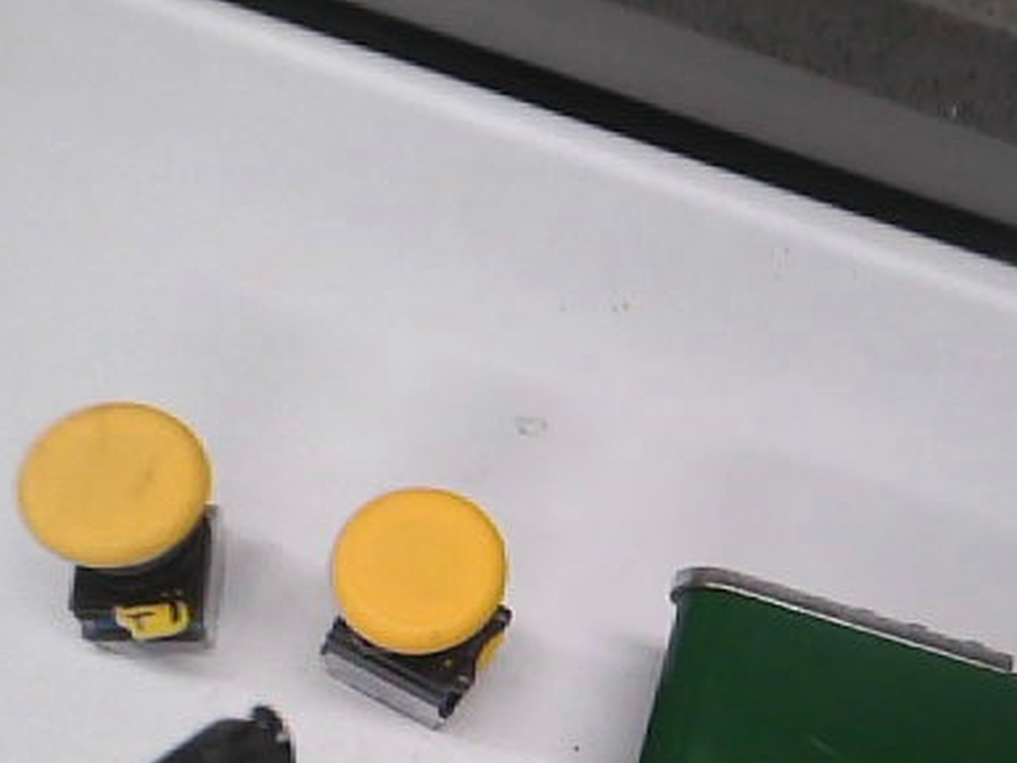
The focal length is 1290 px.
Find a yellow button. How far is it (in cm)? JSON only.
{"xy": [117, 479], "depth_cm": 27.4}
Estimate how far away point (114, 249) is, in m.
0.377
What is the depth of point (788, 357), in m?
0.409
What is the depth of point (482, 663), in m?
0.313
